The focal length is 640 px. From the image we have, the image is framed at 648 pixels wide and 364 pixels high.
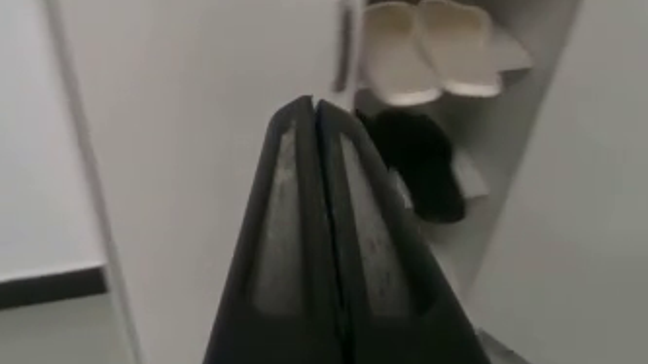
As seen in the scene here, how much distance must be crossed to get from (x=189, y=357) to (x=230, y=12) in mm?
459

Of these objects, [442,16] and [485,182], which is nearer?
[442,16]

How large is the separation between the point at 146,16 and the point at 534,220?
486mm

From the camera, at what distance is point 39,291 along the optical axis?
97.2 cm

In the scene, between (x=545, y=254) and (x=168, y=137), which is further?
(x=545, y=254)

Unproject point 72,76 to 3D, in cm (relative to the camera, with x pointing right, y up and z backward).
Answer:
(-18.0, 7.5, -43.5)

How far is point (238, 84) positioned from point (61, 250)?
1.921 feet

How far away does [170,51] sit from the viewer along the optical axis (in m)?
0.448

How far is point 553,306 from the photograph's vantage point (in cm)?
77.2

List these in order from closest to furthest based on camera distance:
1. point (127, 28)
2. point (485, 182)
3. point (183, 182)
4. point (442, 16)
point (127, 28)
point (183, 182)
point (442, 16)
point (485, 182)

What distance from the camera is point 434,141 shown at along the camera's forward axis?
0.813 meters

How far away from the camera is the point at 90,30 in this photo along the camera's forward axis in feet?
1.363

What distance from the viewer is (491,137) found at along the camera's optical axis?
30.25 inches

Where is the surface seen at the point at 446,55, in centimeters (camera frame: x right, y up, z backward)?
(11.9, 12.5, -63.3)

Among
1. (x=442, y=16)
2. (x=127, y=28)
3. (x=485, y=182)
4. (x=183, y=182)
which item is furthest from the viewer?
(x=485, y=182)

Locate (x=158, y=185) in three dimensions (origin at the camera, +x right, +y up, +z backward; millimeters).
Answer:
(-143, -4, -538)

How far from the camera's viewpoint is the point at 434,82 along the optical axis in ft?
1.981

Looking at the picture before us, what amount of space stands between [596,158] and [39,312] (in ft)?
2.707

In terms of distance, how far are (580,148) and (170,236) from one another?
1.325 ft

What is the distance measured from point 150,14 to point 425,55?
1.003 feet

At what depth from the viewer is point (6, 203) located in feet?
2.756

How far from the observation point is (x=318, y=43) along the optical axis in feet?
1.583

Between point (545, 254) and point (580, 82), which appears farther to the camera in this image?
point (545, 254)
